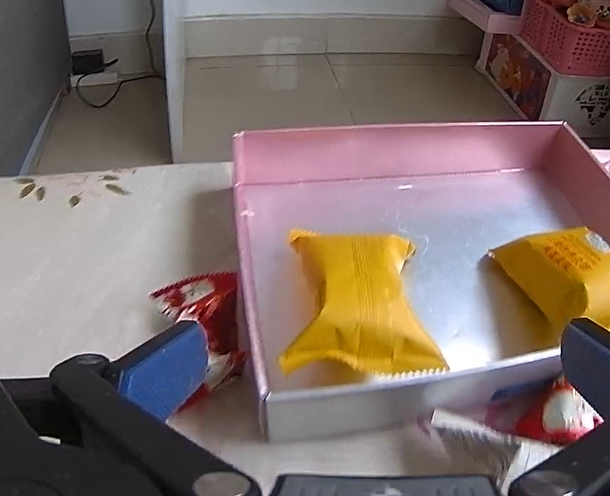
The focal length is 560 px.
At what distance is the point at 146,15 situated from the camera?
1062 mm

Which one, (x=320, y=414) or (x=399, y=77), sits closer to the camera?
(x=320, y=414)

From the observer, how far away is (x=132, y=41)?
1.072m

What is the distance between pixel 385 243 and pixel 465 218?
0.346ft

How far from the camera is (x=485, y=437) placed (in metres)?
0.217

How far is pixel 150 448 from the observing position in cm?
7.3

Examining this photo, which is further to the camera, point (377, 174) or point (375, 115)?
point (375, 115)

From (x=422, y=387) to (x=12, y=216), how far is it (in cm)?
29.0

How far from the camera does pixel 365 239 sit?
0.298 meters

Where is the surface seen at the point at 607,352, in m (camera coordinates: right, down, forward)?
(0.063, 0.024, 0.104)

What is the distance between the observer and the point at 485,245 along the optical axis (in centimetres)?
35.1

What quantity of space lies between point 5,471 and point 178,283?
0.748 feet

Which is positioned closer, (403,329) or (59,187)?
(403,329)

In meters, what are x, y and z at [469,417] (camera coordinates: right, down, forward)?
(0.080, 0.086, 0.261)

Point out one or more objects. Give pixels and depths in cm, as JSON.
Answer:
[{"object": "red-and-white candy", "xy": [198, 300], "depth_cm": 27.8}, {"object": "flowered tablecloth", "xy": [53, 256], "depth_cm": 32.6}, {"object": "pink box", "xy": [403, 155], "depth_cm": 38.8}]

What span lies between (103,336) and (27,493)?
9.55 inches

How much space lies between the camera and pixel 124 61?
1.088 metres

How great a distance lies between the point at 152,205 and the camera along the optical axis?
0.364 m
